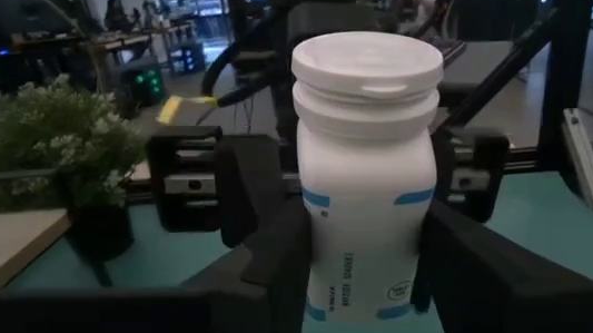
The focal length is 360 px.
Side to side, the width of the white bottle at (367, 74) is about 3 centimetres.
The real-world length of the white bottle at (367, 74) comes to approximately 8 centimetres.
